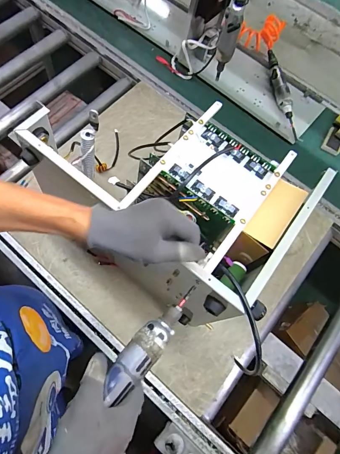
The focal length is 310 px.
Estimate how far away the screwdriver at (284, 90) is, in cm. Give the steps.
Edge pixels: (269, 49), (295, 142)
Actual span across the view ~ 28.9 cm
Span in pixels = sqrt((295 - 269)**2 + (142 - 49)**2) = 97 px
Distance from the camera = focal length * actual span / span in pixels = 310 * 28.9 / 97 = 92.4 cm
